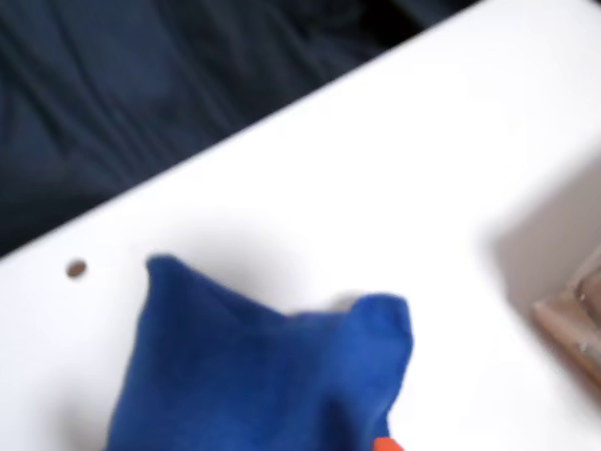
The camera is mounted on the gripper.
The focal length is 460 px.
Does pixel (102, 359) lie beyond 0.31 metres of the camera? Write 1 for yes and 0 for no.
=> 0
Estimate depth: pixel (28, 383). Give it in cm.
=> 17.7 centimetres
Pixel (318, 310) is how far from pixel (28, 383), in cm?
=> 11.0 centimetres
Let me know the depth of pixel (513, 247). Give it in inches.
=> 6.9 inches
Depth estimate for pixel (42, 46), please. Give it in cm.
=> 24.1 centimetres
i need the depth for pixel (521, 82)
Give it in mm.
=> 202 millimetres
